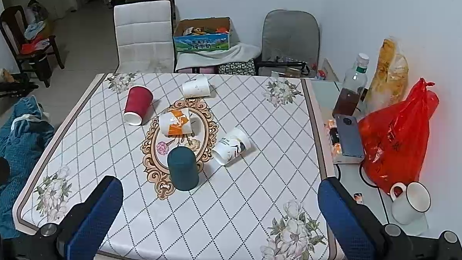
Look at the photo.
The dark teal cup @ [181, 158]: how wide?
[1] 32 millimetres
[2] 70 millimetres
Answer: [2]
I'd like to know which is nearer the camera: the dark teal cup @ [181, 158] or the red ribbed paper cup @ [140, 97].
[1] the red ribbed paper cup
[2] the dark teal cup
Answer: [2]
